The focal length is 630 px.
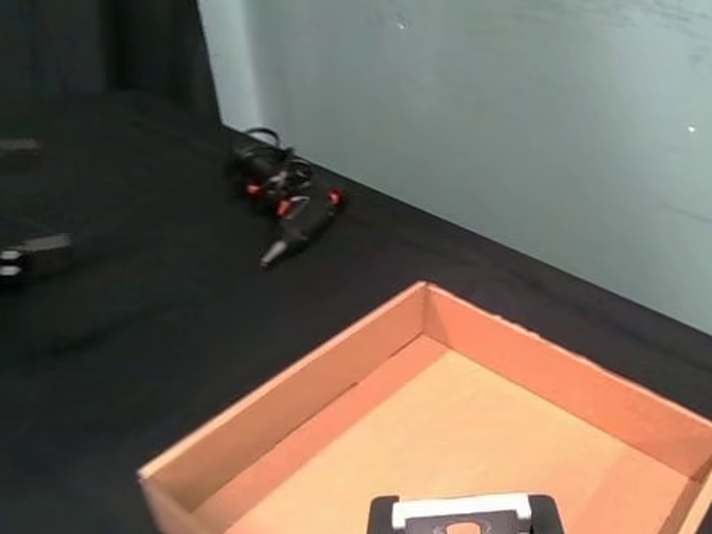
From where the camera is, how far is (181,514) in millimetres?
263

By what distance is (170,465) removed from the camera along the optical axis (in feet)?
0.929

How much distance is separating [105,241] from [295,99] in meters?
0.623

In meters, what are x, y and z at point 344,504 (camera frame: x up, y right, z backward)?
(-0.118, -0.005, -0.303)

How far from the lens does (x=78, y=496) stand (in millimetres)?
314

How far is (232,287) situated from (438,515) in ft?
1.114

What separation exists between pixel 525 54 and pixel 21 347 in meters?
0.599

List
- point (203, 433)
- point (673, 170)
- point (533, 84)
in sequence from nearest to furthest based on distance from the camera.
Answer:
point (203, 433)
point (673, 170)
point (533, 84)

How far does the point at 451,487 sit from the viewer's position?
1.016ft

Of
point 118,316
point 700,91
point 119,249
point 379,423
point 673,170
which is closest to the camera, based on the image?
point 379,423

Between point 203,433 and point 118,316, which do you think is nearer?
point 203,433

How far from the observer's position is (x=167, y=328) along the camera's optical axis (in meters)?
0.425

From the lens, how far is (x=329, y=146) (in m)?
1.065

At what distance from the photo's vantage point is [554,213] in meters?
0.788

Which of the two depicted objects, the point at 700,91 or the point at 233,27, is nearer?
the point at 700,91

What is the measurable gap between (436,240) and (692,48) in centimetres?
33.3

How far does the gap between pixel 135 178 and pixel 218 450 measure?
38.1 cm

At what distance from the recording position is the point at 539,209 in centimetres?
80.3

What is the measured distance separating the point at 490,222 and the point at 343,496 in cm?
62.6

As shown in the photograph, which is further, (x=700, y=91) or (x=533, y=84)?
(x=533, y=84)

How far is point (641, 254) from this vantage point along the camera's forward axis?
0.718 m

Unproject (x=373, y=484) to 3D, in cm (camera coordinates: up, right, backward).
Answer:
(-11.1, 0.9, -31.3)

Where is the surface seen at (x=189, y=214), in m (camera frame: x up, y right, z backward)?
(0.044, -0.141, -0.556)
